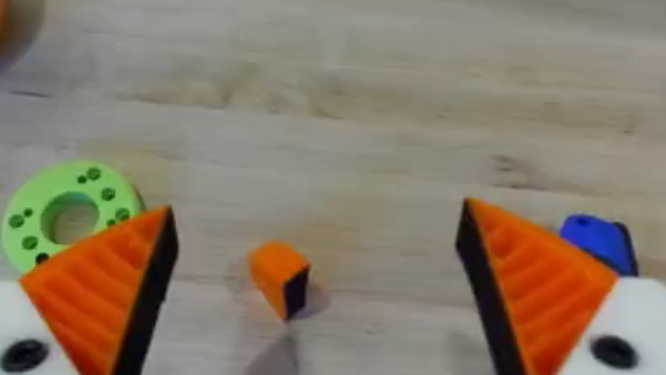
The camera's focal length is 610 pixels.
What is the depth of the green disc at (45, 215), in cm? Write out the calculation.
Physical size ≈ 8.4 cm
Edges: (3, 237), (120, 176)
Size in the image = √((120 - 3)² + (237 - 176)²) = 132 px
Depth = focal length · physical size / size in the image = 610 · 8.4 / 132 = 38.8 cm
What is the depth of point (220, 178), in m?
0.442
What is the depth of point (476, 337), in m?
0.399
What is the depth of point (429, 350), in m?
0.395
